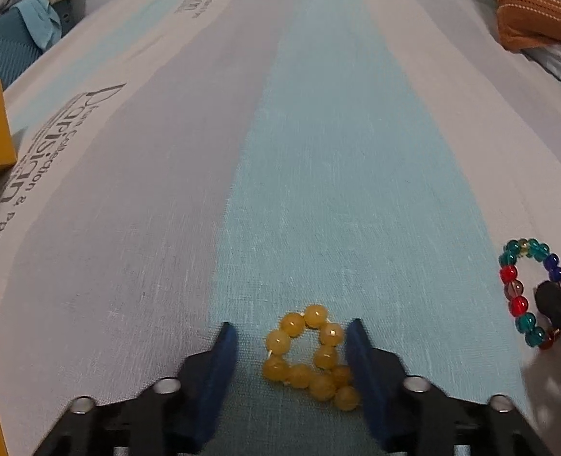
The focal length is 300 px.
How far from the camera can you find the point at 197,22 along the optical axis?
0.452 meters

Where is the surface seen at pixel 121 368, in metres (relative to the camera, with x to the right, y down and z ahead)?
(-0.072, 0.060, 0.107)

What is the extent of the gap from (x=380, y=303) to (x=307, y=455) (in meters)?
0.071

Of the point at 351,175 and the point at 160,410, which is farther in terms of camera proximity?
the point at 351,175

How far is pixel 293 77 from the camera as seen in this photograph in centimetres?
25.9

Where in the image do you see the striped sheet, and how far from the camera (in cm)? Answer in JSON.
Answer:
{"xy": [342, 160], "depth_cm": 17.9}

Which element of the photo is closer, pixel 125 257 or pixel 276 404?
pixel 276 404

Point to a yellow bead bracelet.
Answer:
(313, 363)

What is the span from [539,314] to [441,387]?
7.5 cm

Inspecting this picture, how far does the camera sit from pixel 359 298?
0.123m

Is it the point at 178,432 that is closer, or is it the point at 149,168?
the point at 178,432

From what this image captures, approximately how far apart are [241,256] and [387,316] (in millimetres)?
72

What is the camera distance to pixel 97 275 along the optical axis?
137mm

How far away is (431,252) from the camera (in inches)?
5.33

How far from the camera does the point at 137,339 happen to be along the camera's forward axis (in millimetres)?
115

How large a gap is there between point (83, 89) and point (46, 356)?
37.6cm

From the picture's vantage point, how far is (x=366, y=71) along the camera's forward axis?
269 millimetres

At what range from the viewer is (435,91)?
0.820 ft

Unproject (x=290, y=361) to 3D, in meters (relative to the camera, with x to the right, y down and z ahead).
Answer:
(0.004, 0.052, 0.108)
